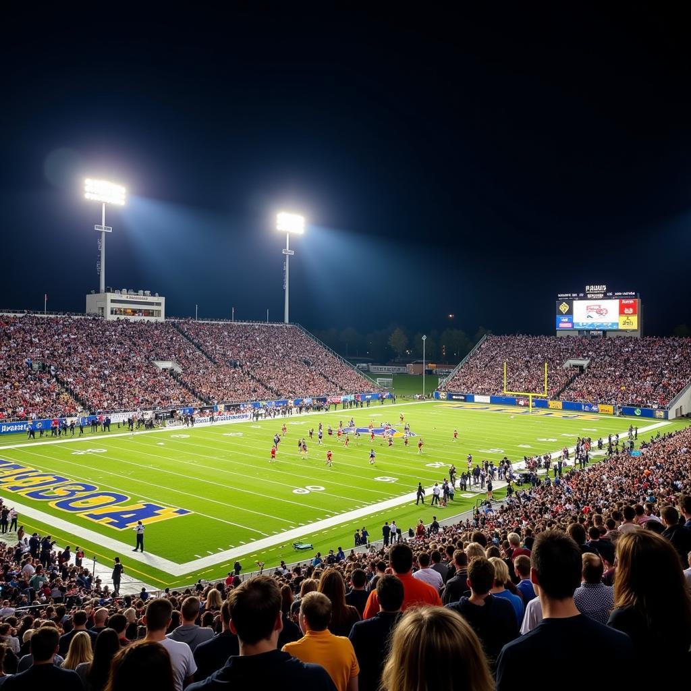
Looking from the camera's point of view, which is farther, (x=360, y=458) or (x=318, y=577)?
(x=360, y=458)

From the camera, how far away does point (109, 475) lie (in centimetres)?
2873

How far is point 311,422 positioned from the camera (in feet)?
165

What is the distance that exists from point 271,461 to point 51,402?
2128cm

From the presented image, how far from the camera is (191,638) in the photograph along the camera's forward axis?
5703mm

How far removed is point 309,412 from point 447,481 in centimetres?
3267

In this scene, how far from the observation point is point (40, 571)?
1473cm

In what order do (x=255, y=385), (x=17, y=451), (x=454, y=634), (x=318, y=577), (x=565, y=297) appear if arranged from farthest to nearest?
(x=565, y=297), (x=255, y=385), (x=17, y=451), (x=318, y=577), (x=454, y=634)

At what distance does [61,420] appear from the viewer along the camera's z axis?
41656 mm

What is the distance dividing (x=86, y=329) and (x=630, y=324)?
5840 cm

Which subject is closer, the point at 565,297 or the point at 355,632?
the point at 355,632

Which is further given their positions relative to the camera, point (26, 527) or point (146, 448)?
point (146, 448)

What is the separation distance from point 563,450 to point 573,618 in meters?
34.7

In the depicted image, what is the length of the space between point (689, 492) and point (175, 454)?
2757 centimetres

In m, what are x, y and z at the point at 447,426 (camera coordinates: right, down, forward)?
(8.32, 6.62, 48.59)

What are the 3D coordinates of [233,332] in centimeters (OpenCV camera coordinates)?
(-1358, -159, 7219)

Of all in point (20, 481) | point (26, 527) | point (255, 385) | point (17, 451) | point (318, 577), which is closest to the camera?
point (318, 577)

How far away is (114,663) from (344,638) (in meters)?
1.44

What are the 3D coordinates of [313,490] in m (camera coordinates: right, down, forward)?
(-1.44, 6.55, 26.91)

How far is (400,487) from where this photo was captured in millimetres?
28047

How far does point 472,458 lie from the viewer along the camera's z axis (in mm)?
34844

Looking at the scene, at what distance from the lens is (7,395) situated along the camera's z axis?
42969mm

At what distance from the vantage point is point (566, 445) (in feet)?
129
